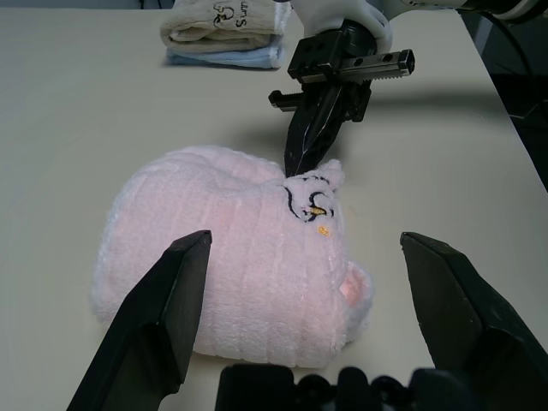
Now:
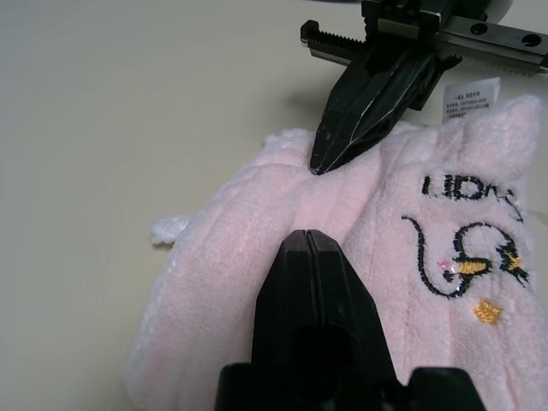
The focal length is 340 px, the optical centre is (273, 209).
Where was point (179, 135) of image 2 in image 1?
[122, 180]
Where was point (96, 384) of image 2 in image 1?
[56, 339]
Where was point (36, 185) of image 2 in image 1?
[13, 223]
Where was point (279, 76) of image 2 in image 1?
[199, 132]
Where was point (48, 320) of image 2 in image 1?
[23, 307]
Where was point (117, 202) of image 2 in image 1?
[74, 229]
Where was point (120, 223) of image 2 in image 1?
[76, 242]
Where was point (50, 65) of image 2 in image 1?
[23, 137]
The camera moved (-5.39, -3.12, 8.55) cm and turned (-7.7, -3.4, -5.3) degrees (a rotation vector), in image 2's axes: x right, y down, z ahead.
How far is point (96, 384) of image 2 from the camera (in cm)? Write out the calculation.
Same point in image 1: (56, 339)
Lens distortion: small
Corrected for the turn = (56, 339) rotated by (7.7, 3.4, 5.3) degrees = (82, 268)
Disparity in y = 268 - 384 = -116 px
Pixels from centre = 268 - 209 = 59 px
Depth = (focal length × move down - pixels from centre × move ahead) / disparity = (340 × (-3.12) - 59 × 8.55) / (-116) = (-1060.8 - 504.45) / (-116) = -1565.25 / (-116) = 13.5 cm
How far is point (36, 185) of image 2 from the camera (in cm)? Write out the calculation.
Same point in image 1: (13, 223)
Lens distortion: small
Corrected for the turn = (13, 223) rotated by (7.7, 3.4, 5.3) degrees = (44, 155)
Disparity in y = 155 - 185 = -30 px
Pixels from centre = 155 - 209 = -54 px
Depth = (focal length × move down - pixels from centre × move ahead) / disparity = (340 × (-3.12) - (-54) × 8.55) / (-30) = (-1060.8 - (-461.7)) / (-30) = -599.1 / (-30) = 20.0 cm
